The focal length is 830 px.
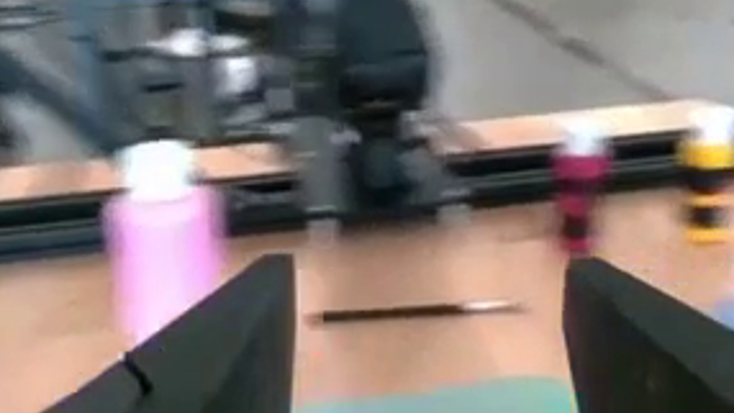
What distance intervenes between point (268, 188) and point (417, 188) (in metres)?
0.128

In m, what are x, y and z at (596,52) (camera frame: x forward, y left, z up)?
(3.829, -1.065, 0.717)

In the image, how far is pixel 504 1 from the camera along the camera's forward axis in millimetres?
4729

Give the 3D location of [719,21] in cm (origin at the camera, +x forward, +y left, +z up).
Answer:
(418.7, -179.8, 94.3)

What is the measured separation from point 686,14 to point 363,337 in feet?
14.005

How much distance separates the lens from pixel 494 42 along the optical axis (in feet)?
13.163

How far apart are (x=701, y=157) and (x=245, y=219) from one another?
13.74 inches

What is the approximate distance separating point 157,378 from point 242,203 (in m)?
0.601

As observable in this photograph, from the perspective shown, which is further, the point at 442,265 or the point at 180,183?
the point at 442,265

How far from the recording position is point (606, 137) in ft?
2.569

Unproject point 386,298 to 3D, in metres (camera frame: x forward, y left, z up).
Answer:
(0.581, -0.013, -0.063)

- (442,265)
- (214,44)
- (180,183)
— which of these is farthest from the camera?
(214,44)

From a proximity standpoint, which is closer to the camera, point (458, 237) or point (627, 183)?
point (458, 237)

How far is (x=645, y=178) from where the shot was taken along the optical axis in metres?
0.718

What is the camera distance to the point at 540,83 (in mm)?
3495

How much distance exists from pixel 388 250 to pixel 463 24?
12.602ft

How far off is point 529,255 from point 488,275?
4.4 centimetres

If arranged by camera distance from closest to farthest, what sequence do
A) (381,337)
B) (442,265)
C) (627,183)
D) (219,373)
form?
(219,373)
(381,337)
(442,265)
(627,183)

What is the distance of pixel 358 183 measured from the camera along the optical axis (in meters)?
0.678

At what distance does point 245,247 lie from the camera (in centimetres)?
64.9

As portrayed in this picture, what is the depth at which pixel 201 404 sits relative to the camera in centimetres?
6.8

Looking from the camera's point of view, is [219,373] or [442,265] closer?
[219,373]

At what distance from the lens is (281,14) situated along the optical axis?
307.9cm
